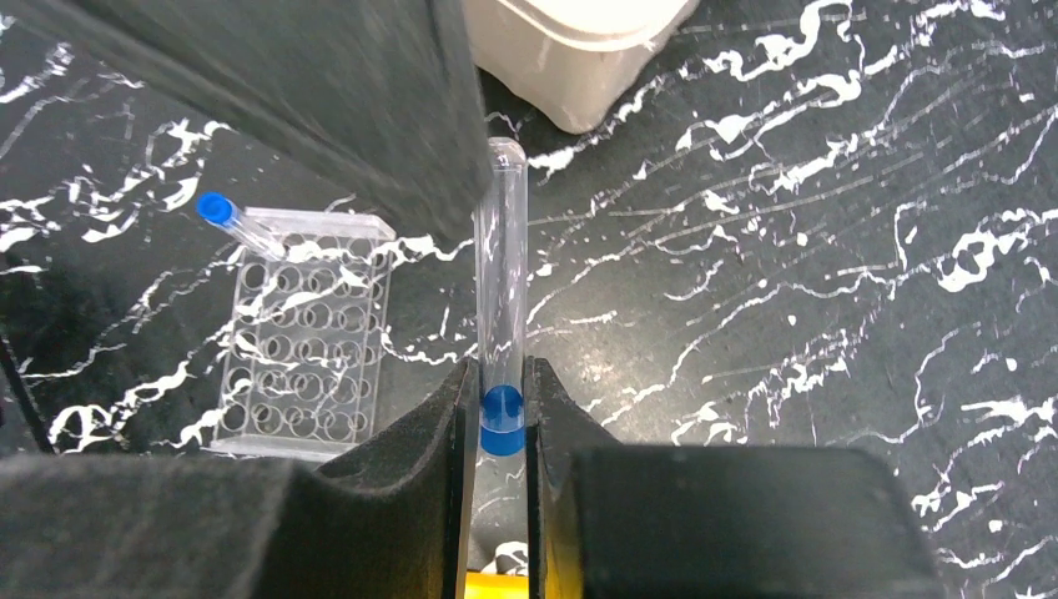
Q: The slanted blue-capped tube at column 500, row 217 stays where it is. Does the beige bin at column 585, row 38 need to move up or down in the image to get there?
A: down
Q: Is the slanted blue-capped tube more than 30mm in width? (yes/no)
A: no
